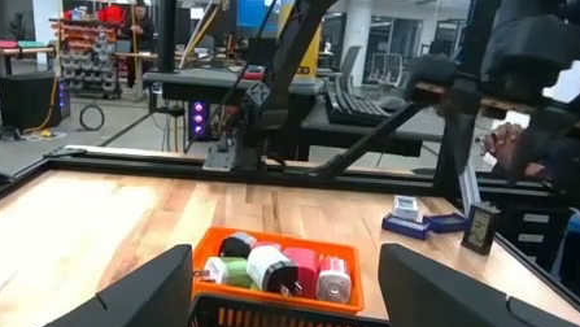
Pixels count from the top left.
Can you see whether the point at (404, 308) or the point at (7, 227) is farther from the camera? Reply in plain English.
The point at (7, 227), by depth.
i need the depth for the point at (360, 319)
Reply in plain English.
I'd estimate 31.2 cm.
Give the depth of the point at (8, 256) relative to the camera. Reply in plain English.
43.1 cm.
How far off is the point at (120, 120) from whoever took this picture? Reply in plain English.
Around 406.8 cm.
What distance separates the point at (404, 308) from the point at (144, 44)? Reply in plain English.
That's roughly 461.2 cm.
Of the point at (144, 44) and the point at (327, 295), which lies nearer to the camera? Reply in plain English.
The nearer one is the point at (327, 295).
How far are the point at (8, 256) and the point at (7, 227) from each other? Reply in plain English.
Approximately 7.8 cm.
